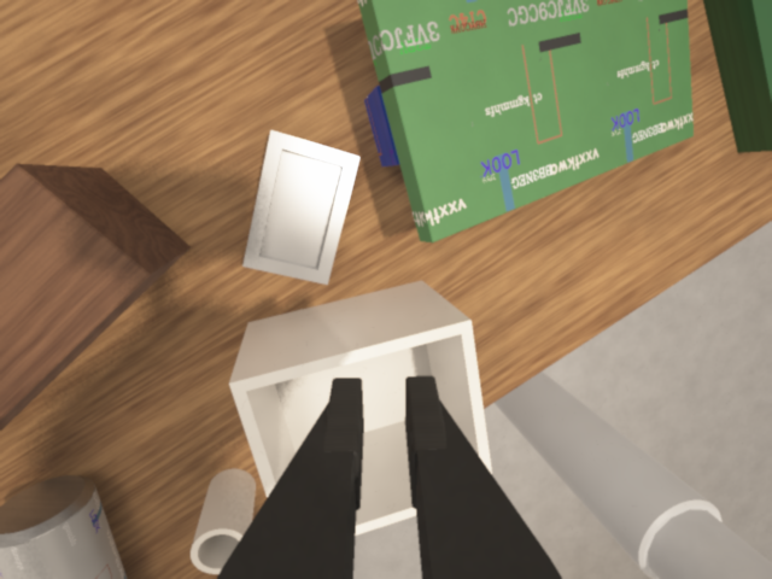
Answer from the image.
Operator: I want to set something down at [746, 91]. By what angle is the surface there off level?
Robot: 90 deg
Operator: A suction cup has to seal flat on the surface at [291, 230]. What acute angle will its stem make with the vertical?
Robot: 0 deg
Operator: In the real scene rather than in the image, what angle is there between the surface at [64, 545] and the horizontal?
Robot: 42 deg
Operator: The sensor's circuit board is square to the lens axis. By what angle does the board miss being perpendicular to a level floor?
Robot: 71 deg
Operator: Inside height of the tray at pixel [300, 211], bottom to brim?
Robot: 0.8 centimeters
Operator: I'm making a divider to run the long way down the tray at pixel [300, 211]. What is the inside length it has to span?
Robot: 6.3 centimeters
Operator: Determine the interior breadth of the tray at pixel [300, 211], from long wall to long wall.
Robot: 3.6 centimeters
